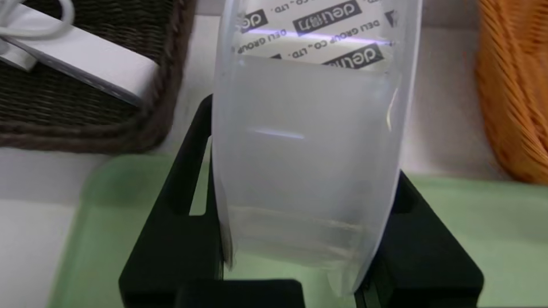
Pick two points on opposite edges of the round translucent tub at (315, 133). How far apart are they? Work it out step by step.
Actual size: about 3.3 cm
Edges: (214, 85), (408, 109)
Size in pixels = sqrt((408 - 214)^2 + (109 - 85)^2) = 195 px
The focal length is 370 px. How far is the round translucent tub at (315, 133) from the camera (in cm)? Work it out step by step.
Depth = focal length * actual size / size in pixels = 370 * 3.3 / 195 = 6.3 cm
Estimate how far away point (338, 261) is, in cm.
7.2
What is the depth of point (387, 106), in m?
0.062
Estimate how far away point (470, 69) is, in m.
0.351
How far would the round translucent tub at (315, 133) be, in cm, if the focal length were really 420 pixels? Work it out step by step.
Depth = focal length * actual size / size in pixels = 420 * 3.3 / 195 = 7.1 cm
